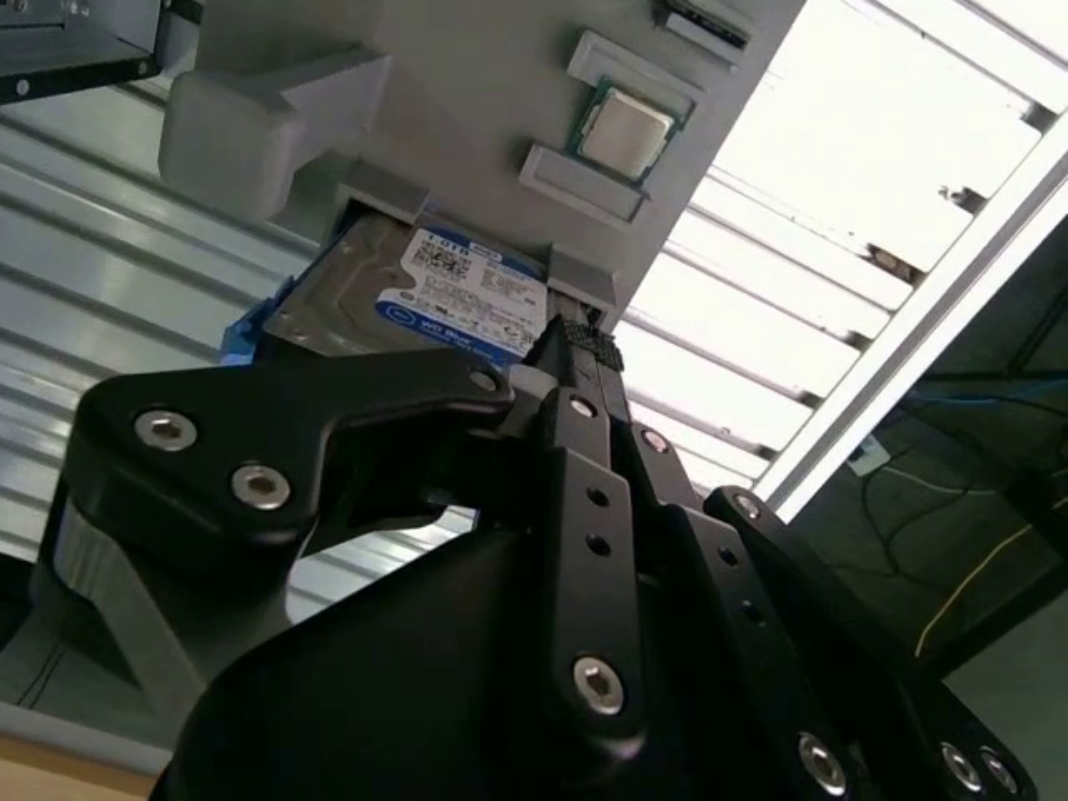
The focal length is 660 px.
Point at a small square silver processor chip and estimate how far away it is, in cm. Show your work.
Pixel: (624, 132)
Edge pixels: (590, 117), (660, 152)
Size in pixels = sqrt((660 - 590)^2 + (152 - 117)^2) = 78 px
Actual size ≈ 3.3 cm
Distance from the camera = focal length * actual size / size in pixels = 660 * 3.3 / 78 = 27.9 cm
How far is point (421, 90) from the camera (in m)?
0.277
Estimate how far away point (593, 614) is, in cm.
7.4
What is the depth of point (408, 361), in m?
0.111
